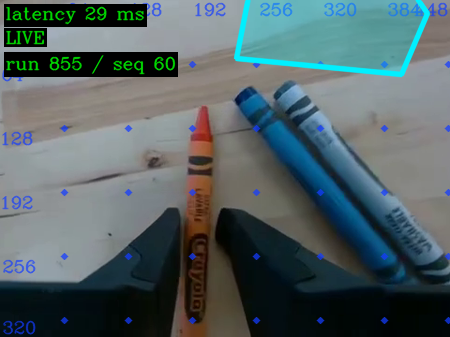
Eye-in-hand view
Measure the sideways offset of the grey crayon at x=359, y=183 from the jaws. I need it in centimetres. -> 3.7 cm to the right
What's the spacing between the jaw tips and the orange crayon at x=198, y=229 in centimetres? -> About 2.3 cm
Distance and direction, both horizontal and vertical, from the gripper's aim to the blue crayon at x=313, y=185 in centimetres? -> 2.6 cm to the right; 2.4 cm up
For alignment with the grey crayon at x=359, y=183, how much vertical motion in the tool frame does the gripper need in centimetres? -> 2.5 cm up
